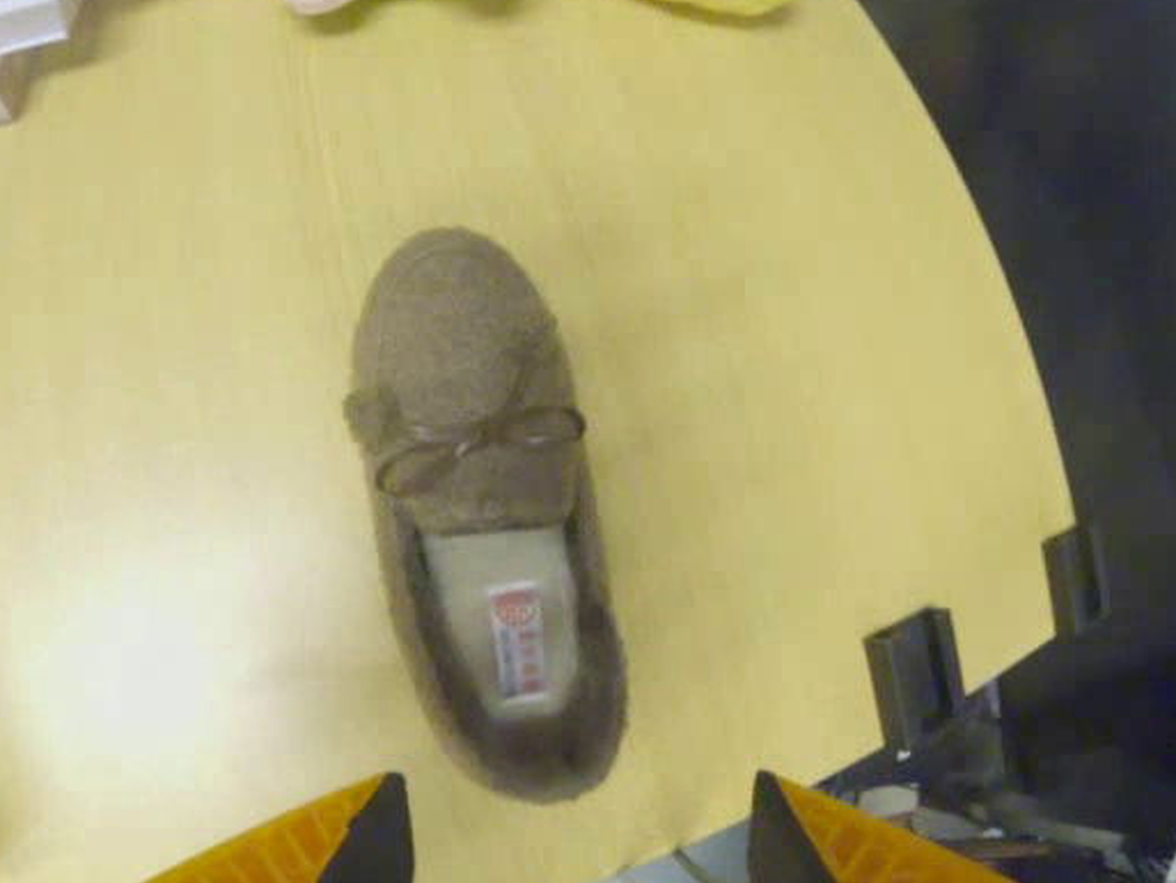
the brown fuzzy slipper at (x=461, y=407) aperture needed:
7.3 centimetres
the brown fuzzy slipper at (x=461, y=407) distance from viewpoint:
24.1 centimetres
